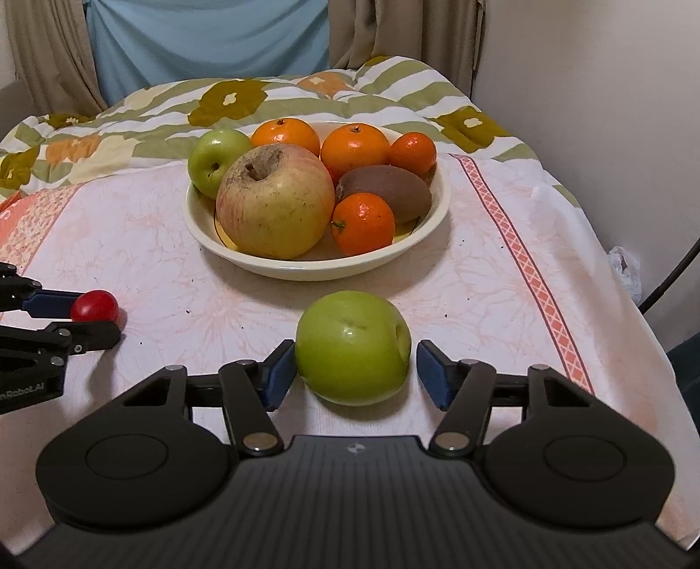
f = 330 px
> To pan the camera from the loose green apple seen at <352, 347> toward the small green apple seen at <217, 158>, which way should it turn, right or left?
left
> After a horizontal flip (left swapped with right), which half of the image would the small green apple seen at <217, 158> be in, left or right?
right
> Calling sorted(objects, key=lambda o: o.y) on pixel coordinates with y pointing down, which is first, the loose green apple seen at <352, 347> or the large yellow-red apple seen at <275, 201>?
the large yellow-red apple
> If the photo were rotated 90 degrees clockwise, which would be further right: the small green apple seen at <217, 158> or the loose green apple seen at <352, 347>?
the small green apple
